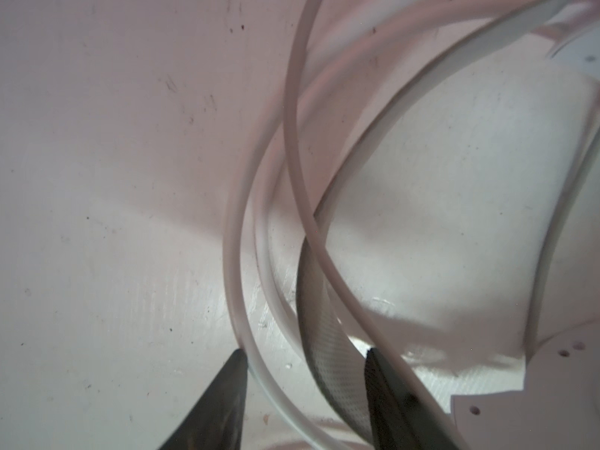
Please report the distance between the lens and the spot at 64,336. Estimated at 14.6 cm.
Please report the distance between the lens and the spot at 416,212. Estimated at 11.9 cm.
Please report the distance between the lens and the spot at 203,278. Estimated at 13.3 cm.
